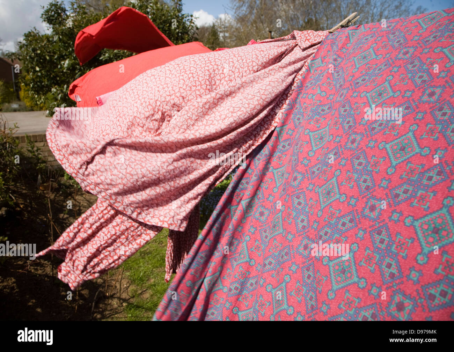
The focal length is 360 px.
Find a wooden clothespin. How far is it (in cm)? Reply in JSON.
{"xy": [345, 22], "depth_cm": 80.0}
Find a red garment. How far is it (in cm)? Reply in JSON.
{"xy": [167, 144], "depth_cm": 68.2}
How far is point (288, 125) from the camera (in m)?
0.723
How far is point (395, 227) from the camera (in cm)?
54.5
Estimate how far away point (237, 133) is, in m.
0.690
